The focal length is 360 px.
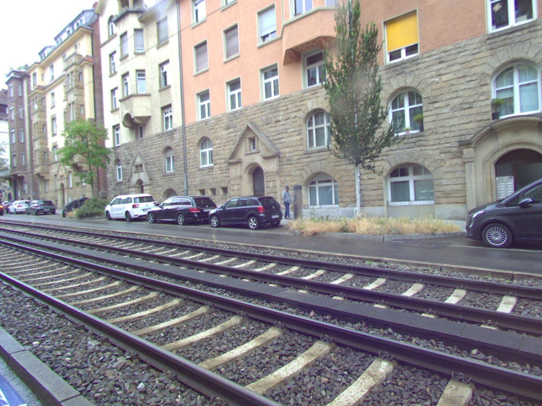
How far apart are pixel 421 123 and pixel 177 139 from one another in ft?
58.2

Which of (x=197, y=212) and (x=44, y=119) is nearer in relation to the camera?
(x=197, y=212)

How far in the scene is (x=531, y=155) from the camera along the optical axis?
1300 cm

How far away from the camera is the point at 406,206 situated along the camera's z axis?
16020 mm

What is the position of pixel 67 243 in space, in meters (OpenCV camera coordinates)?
(-7.21, 1.39, 12.85)

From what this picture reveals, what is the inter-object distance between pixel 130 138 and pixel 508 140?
28.2m

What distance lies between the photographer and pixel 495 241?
936 centimetres

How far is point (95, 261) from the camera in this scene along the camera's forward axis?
8.93m

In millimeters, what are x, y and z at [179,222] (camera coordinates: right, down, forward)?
(-4738, 993, 18707)

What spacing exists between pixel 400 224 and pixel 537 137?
5.99 meters

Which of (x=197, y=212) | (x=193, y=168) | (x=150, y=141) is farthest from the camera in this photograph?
(x=150, y=141)

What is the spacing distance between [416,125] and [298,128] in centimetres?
610

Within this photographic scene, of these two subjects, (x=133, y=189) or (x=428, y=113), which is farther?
(x=133, y=189)

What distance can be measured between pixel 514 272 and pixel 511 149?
6.16 m

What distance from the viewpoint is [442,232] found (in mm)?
11491

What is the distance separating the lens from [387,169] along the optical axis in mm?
16122

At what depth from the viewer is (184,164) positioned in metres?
26.2

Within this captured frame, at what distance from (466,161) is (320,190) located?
745cm

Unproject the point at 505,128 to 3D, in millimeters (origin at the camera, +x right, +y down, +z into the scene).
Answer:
(8617, -2673, 13095)

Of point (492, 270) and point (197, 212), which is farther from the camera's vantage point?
point (197, 212)

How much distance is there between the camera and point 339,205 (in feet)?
58.4

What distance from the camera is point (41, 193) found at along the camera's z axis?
156ft

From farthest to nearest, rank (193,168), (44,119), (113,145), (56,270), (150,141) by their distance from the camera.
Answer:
1. (44,119)
2. (113,145)
3. (150,141)
4. (193,168)
5. (56,270)
